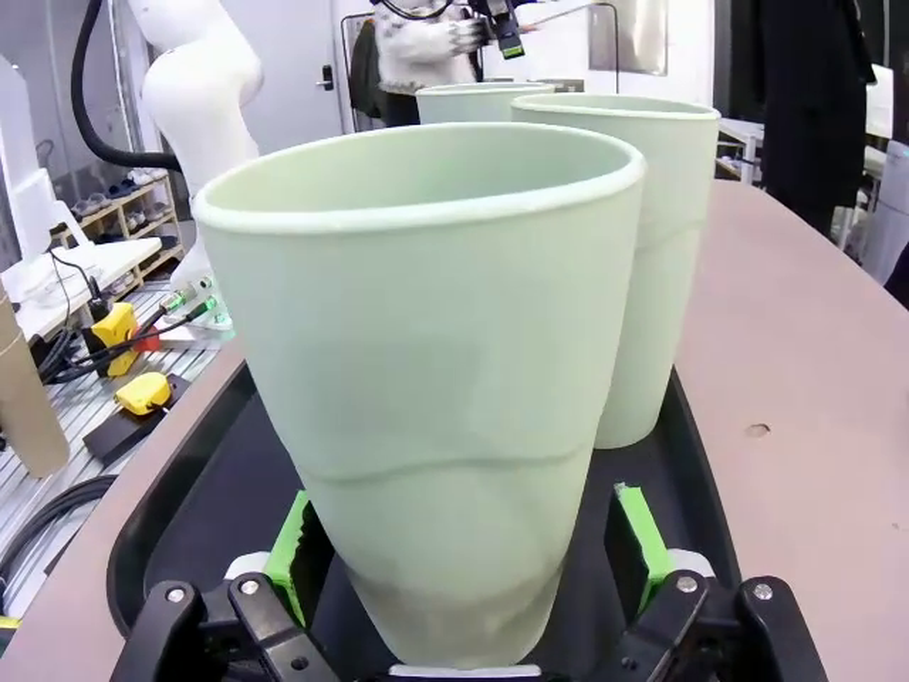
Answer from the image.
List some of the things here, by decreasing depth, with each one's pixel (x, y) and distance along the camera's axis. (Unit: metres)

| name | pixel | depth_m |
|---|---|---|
| black coat | [367, 97] | 3.455 |
| wooden shoe rack | [111, 219] | 2.573 |
| black coat | [814, 67] | 1.330 |
| yellow emergency stop box | [118, 327] | 0.588 |
| black tray | [227, 493] | 0.231 |

